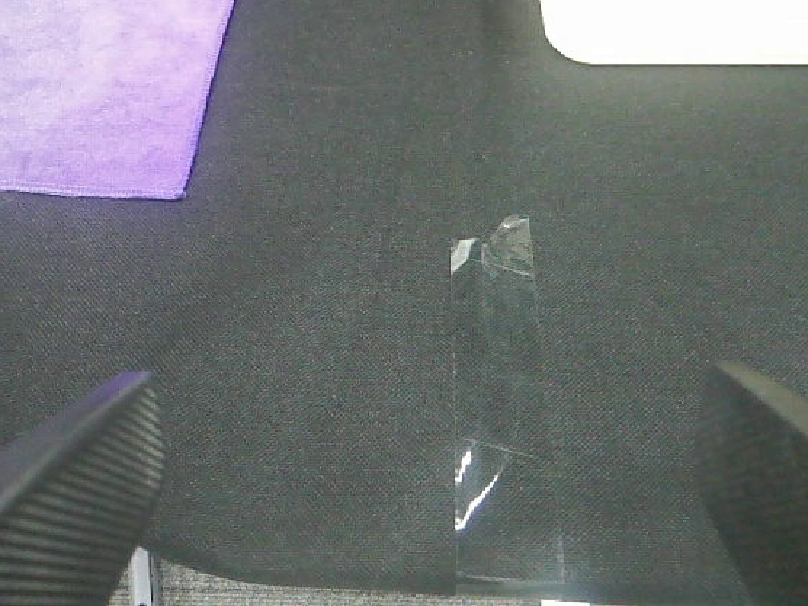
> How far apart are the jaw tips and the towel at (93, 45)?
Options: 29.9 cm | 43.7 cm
43.7 cm
